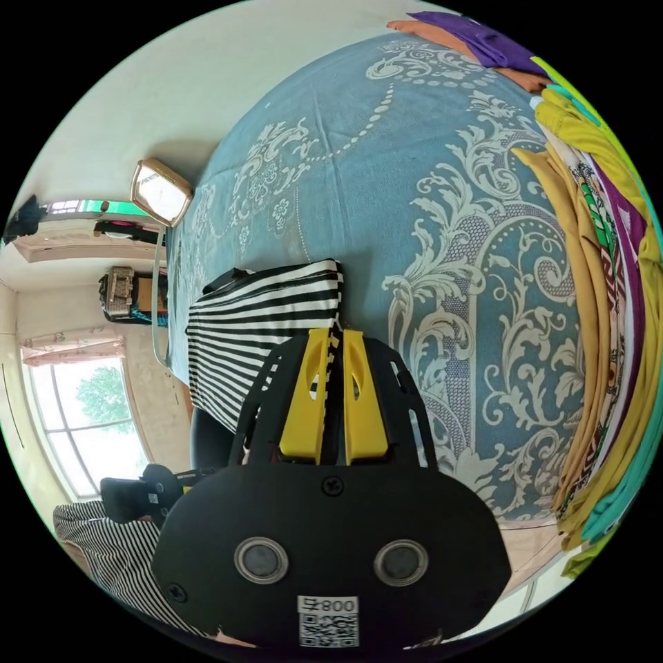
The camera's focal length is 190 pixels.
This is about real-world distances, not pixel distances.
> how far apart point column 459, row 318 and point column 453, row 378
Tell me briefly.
Straight line: 5.9 cm.
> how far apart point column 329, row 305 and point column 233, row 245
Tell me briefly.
Straight line: 36.8 cm.
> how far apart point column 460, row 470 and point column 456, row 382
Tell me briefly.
Straight line: 10.3 cm.
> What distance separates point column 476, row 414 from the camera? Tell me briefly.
15.2 cm from the camera.
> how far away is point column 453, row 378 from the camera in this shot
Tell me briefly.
About 16.9 cm.
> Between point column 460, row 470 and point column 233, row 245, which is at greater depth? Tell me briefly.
Point column 233, row 245, by depth.
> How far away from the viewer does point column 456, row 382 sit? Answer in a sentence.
It's about 16.8 cm away.
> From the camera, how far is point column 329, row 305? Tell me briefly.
Estimated at 23.6 cm.
